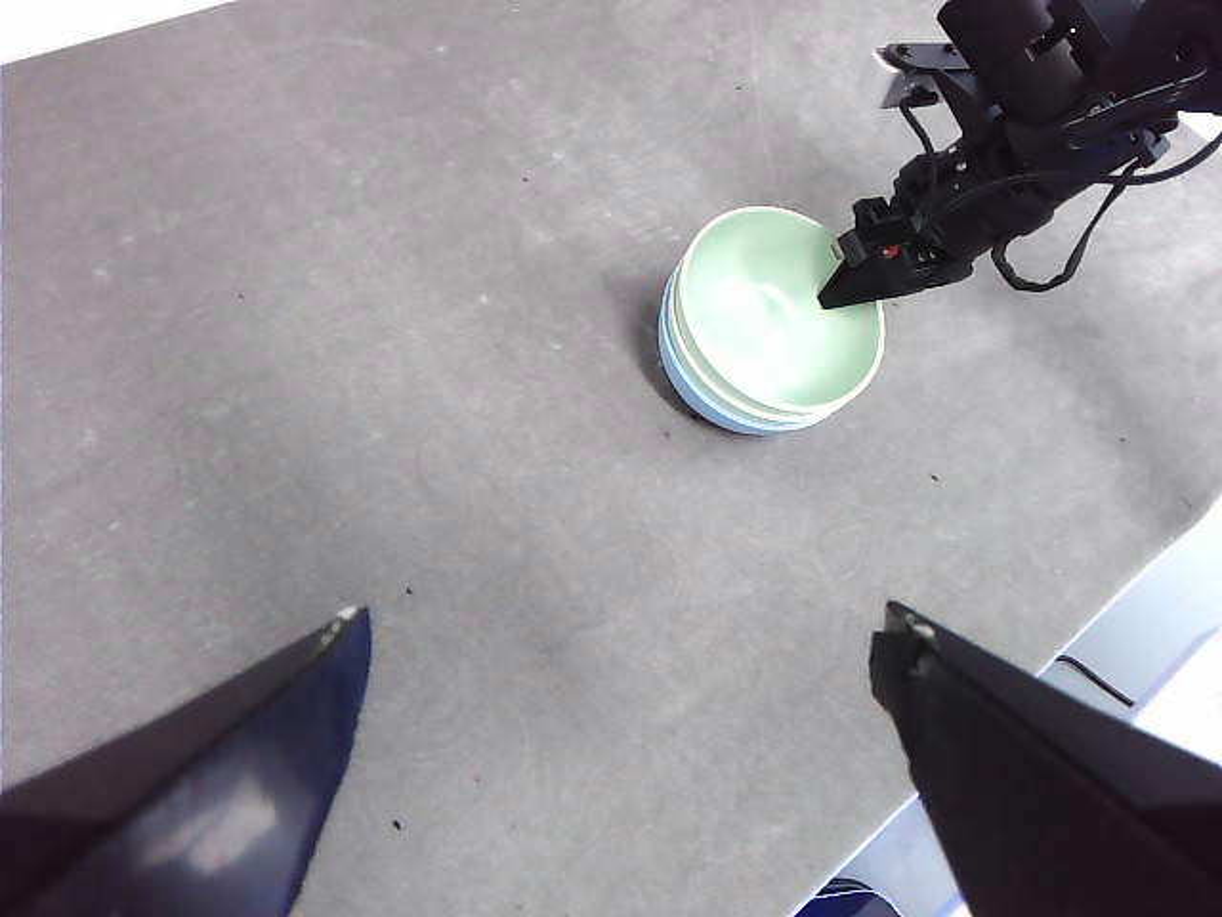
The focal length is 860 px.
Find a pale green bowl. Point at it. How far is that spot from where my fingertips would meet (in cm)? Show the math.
Where the fingertips would meet: at (624, 634), depth ≈ 13.3 cm
Pale green bowl: at (783, 358), depth ≈ 58.7 cm
Ahead = object depth − fingertip depth = 58.7 − 13.3 = 45.4 cm
Right of the fingertips ≈ 10.8 cm
Down from the fingertips ≈ -9.6 cm
Total distance = √(ahead² + right² + down²) = √(45.4² + 10.8² + (-9.6)²) = 47.6 cm
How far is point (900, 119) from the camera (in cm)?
80.1
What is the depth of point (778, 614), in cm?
52.6
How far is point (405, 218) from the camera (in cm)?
64.6
